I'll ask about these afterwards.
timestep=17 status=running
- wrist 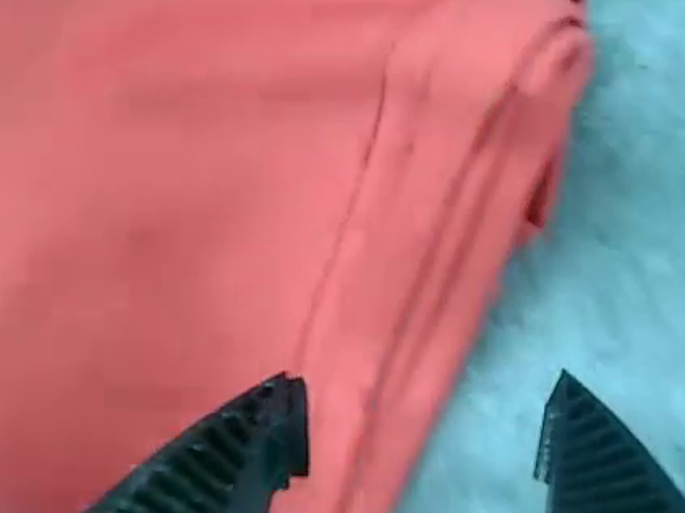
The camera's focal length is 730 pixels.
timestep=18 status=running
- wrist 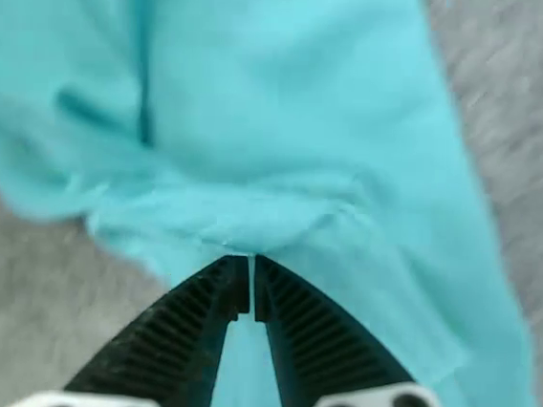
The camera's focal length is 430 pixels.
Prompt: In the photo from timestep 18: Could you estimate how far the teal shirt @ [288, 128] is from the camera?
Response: 13.4 cm

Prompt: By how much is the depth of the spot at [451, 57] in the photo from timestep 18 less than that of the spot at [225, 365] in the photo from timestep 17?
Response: 4.2 cm

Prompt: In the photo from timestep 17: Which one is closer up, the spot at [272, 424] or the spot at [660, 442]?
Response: the spot at [272, 424]

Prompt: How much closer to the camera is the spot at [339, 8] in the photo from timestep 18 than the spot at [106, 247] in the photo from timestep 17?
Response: 4.8 cm

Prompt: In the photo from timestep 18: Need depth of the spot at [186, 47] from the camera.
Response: 12.7 cm

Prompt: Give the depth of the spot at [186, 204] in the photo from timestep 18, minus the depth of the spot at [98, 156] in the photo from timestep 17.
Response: -2.4 cm

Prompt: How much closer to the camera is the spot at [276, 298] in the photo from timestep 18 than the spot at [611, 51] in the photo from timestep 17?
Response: 3.4 cm

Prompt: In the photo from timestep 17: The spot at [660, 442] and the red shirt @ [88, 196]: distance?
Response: 14.0 cm

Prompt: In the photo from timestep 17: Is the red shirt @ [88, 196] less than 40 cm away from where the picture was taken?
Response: yes

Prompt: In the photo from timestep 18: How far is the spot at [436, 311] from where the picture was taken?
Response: 15.8 cm

